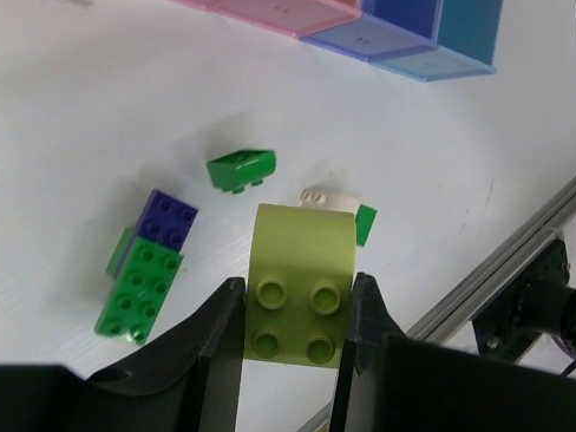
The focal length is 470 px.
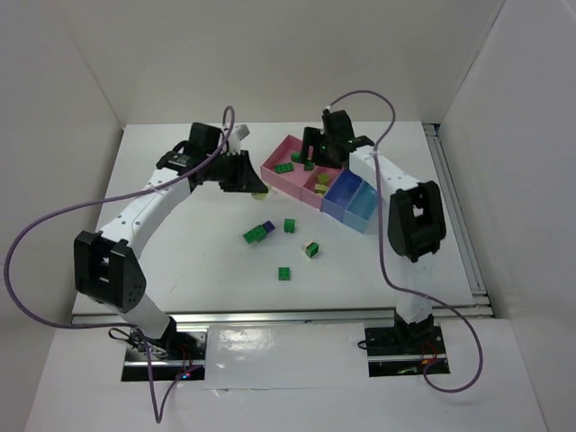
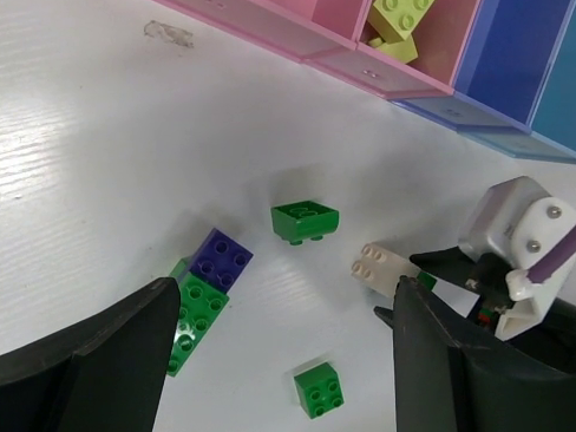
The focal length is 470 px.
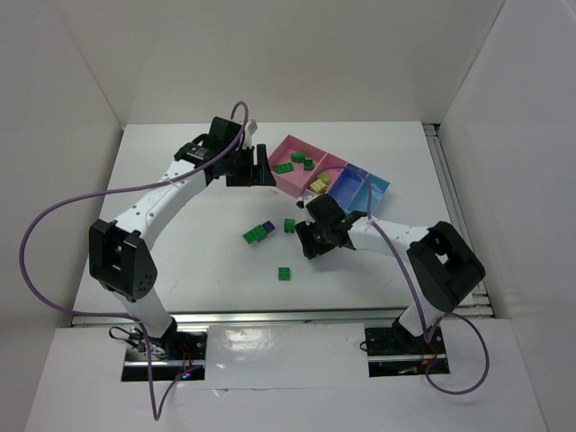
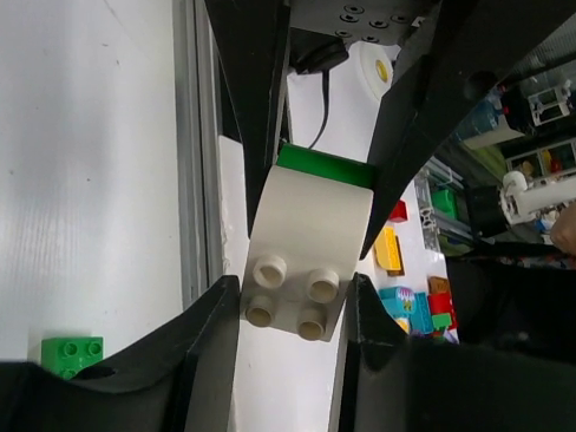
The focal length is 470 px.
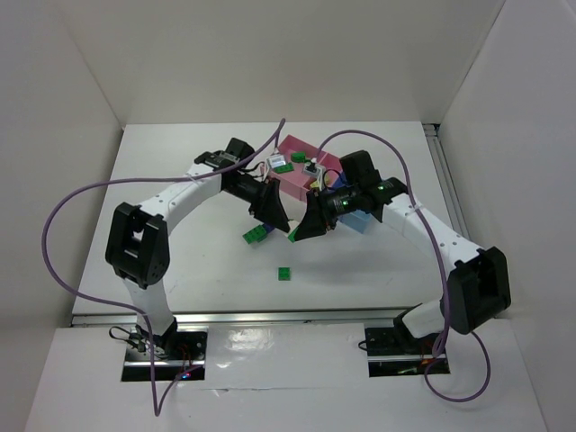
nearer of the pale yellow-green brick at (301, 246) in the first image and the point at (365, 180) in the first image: The pale yellow-green brick at (301, 246) in the first image
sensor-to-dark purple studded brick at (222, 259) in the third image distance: 30.2 cm
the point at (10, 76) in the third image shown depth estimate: 26.4 cm
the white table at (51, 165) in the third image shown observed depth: 27.9 cm
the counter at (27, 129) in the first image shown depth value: 27.3 cm
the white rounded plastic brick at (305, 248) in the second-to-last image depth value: 13.5 cm
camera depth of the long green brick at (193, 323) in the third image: 29.0 cm
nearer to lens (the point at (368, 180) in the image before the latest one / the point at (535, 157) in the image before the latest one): The point at (368, 180) in the image before the latest one
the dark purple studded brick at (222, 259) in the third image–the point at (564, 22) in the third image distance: 28.3 cm
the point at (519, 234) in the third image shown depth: 20.7 cm
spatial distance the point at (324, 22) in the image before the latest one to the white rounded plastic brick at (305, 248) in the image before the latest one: 8.0 cm
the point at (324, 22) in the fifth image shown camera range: 16.2 cm
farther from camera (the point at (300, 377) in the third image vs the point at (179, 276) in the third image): The point at (300, 377) in the third image
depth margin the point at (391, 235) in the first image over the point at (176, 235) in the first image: 14.8 cm
